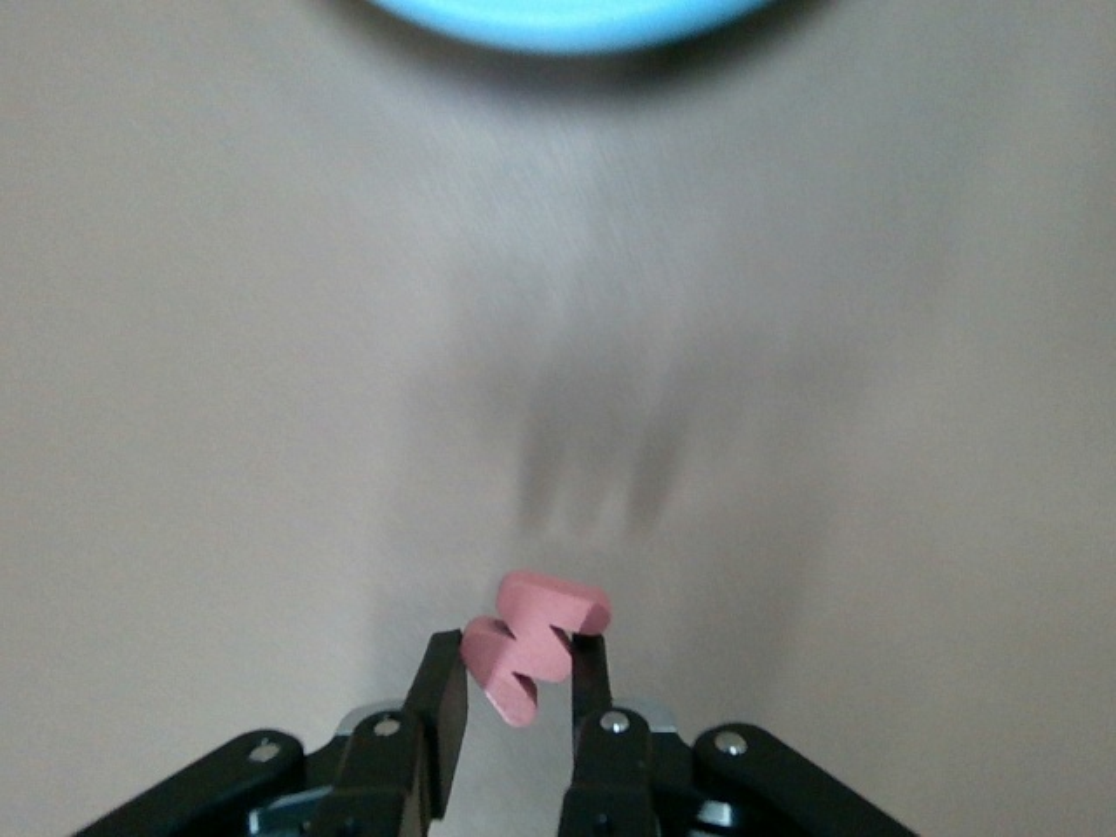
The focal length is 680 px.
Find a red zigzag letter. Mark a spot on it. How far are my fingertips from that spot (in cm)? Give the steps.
Where the fingertips would meet: pixel (517, 667), depth ~ 16.4 cm
Red zigzag letter: pixel (529, 635), depth ~ 14.2 cm
Forward = object depth - fingertip depth = 14.2 - 16.4 = -2.2 cm
Right of the fingertips ~ 0.4 cm
Down from the fingertips ~ -1.4 cm
Total distance = sqrt(forward**2 + right**2 + down**2) = sqrt((-2.2)**2 + 0.4**2 + (-1.4)**2) = 2.6 cm
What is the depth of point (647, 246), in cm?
19.1
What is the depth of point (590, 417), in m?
0.20
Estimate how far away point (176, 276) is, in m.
0.20
